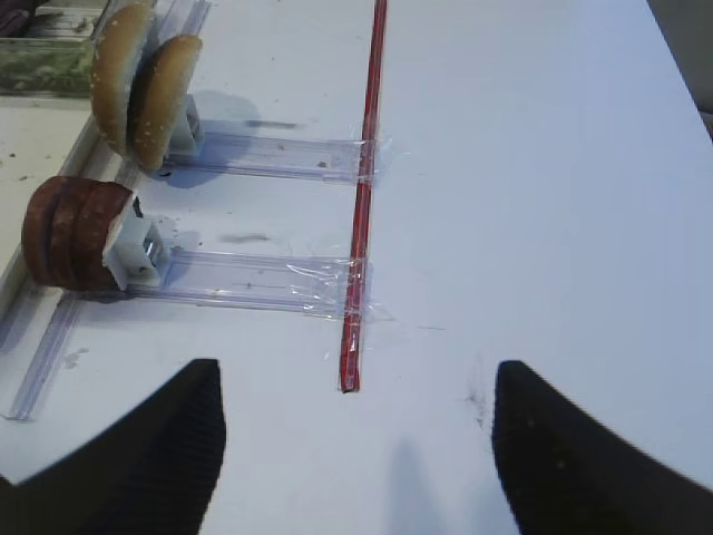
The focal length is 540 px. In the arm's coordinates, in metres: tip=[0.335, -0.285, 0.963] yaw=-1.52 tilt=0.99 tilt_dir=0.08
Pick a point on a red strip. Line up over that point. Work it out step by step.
Red strip: pixel (367, 190)
Going straight down, the gripper lands at: (370, 528)
Gap right in the image ≈ 0.001 m
Gap up in the image ≈ 0.215 m
Image right, in the arm's axes = (cos(yaw), sin(yaw)) = (cos(-1.52), sin(-1.52)) = (0.051, -0.999)
Image up, in the arm's axes = (-sin(yaw), cos(yaw)) = (0.999, 0.051)
Move = gap right × image right + gap up × image up = 0.001 × (0.051, -0.999) + 0.215 × (0.999, 0.051) = (0.215, 0.010) m
New position = tip + move = (0.335, -0.285) + (0.215, 0.010) = (0.550, -0.275) m
Distance to move = √(0.215² + 0.010²) = 0.215 m
Lined up before moving (within 0.02 m)? 0.215 ≥ 0.02, so no
